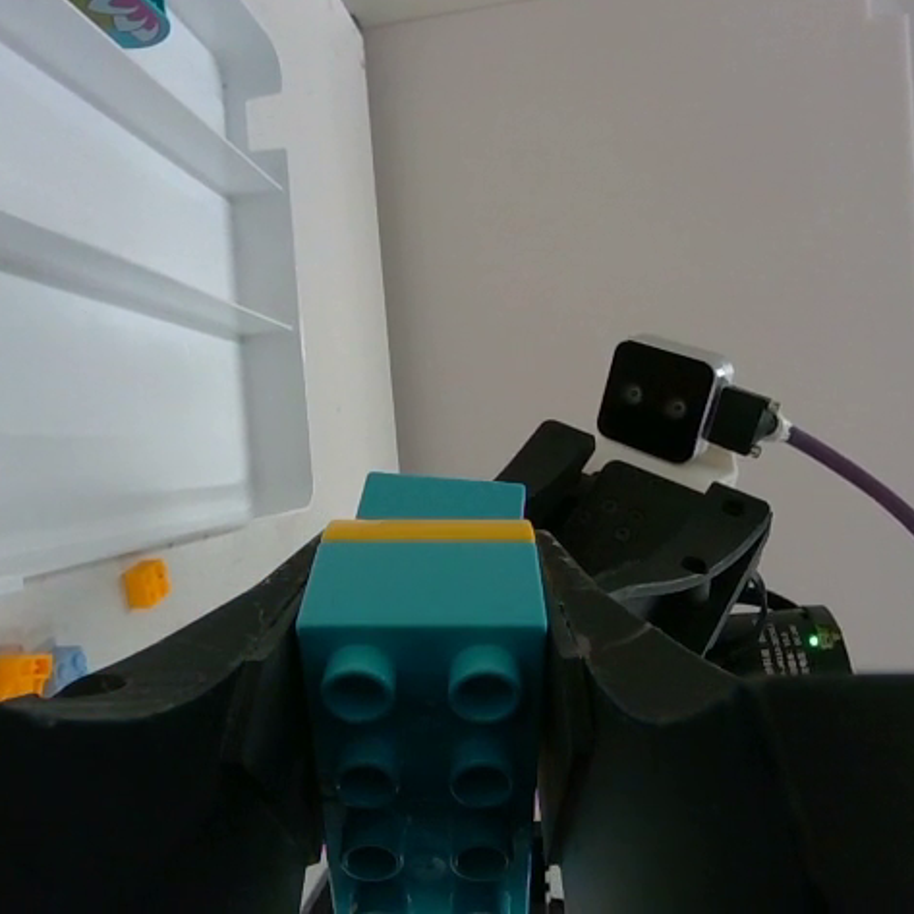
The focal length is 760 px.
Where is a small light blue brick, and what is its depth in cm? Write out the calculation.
Pixel: (389, 497)
Endpoints: (362, 496), (524, 496)
Span in pixels = 524 - 362 = 162 px
Physical span ≈ 3.0 cm
Depth = focal length × physical span / span in pixels = 760 × 3.0 / 162 = 14.1 cm
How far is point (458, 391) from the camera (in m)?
0.81
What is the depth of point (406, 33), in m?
0.80
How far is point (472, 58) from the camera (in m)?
0.79
